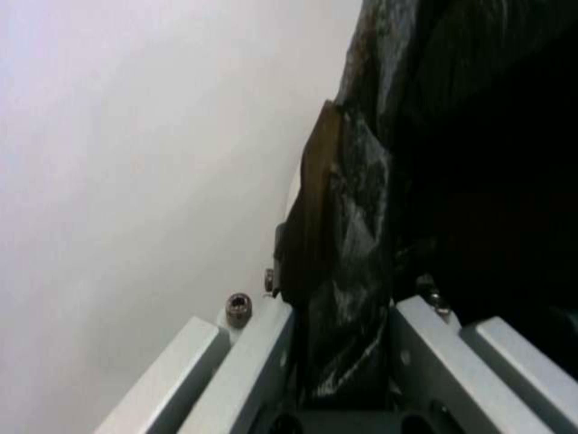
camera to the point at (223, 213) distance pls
22.8 centimeters

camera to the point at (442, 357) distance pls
8.6 centimeters

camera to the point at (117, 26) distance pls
22.6 centimeters

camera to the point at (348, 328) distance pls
10.1 centimeters

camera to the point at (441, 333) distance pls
9.3 centimeters

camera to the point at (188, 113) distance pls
23.1 centimeters

